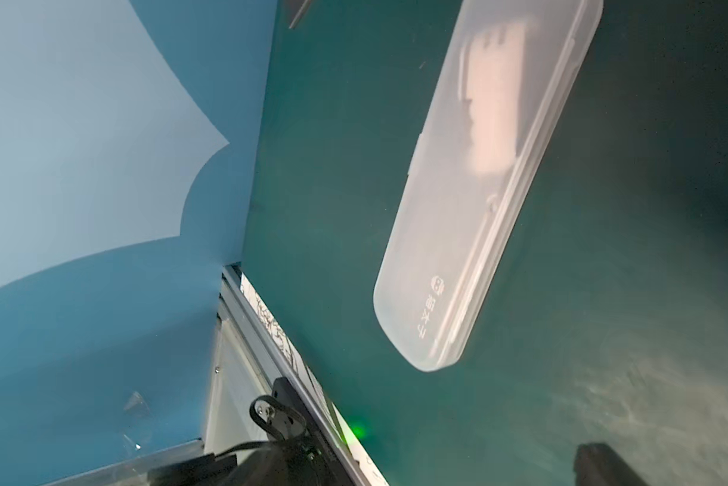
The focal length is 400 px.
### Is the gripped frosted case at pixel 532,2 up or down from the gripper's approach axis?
Up

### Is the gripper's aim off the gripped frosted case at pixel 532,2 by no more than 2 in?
Nope

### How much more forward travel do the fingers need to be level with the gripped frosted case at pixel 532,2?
6.0 in

